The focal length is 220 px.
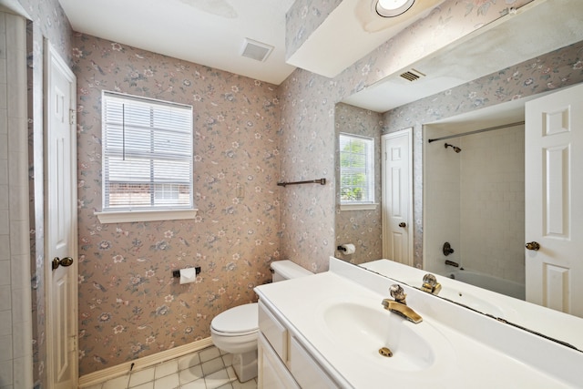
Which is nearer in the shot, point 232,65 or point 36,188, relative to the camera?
point 36,188

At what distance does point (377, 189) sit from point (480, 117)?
50 cm

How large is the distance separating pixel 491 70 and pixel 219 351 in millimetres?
2434

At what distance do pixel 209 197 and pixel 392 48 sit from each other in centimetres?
163

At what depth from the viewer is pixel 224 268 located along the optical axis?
1.98m

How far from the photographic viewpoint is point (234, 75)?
6.61ft

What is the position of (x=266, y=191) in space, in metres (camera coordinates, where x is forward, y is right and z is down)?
(2.19, -0.25, -0.03)

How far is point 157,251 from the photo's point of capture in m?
1.73

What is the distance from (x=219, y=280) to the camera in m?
1.95

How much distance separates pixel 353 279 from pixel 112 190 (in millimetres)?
1774

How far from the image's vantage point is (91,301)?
1.55 meters

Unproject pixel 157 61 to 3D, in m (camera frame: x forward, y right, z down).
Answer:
(1.73, -1.04, -1.03)

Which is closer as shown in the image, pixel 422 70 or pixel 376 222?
pixel 422 70

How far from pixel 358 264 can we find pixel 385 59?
1.12 m

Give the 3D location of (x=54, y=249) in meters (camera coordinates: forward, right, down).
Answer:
(1.21, -1.29, 0.30)

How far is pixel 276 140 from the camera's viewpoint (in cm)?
224

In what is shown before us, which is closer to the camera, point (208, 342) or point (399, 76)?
point (399, 76)

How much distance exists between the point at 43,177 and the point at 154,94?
3.11 ft

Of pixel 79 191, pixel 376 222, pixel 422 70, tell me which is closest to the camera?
pixel 422 70

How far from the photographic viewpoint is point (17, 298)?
0.98 meters

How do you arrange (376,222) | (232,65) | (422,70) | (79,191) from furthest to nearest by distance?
1. (232,65)
2. (79,191)
3. (376,222)
4. (422,70)

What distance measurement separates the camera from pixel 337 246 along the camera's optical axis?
4.82 feet

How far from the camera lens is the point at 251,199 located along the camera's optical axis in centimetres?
211
